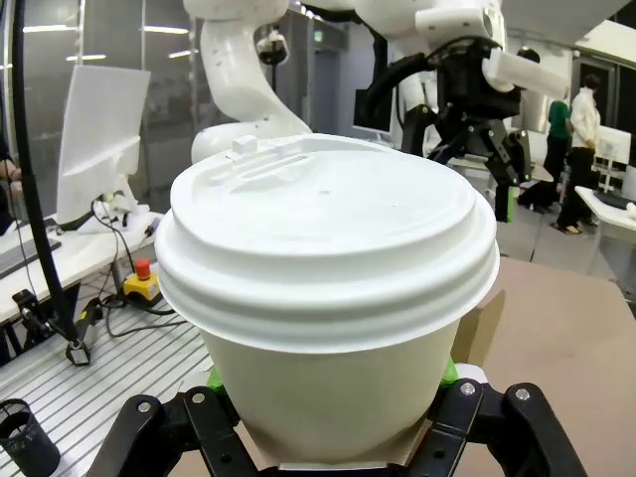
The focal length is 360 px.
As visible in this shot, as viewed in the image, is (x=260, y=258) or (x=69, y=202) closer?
(x=260, y=258)

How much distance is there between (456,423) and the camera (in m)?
0.08

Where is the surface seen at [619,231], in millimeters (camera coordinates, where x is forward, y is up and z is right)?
(1106, 65, 1225)

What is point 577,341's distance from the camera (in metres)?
0.45

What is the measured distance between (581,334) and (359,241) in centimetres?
59.1

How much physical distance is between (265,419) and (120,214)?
3.392 feet

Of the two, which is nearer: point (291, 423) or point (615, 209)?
point (291, 423)

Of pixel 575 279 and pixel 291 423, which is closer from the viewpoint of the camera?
pixel 291 423

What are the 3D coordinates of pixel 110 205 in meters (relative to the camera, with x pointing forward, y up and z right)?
(0.941, 0.123, -0.608)

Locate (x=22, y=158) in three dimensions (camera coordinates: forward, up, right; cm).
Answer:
(35.6, 11.8, -39.3)

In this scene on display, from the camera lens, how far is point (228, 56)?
1.881 ft

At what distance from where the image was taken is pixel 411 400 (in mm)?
85

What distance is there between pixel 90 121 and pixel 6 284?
0.42m

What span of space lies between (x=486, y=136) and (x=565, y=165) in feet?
15.00

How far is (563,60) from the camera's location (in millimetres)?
4472

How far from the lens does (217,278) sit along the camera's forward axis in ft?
0.21

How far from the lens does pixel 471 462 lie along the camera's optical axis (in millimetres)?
287

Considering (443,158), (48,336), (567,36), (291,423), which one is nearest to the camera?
(291,423)

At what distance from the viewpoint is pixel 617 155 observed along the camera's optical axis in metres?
3.42

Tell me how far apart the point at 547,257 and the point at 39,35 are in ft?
15.07

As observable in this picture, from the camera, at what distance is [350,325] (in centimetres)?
6.1

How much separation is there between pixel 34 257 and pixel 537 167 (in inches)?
89.90

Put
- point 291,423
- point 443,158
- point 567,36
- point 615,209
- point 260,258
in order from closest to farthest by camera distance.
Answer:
point 260,258
point 291,423
point 443,158
point 615,209
point 567,36
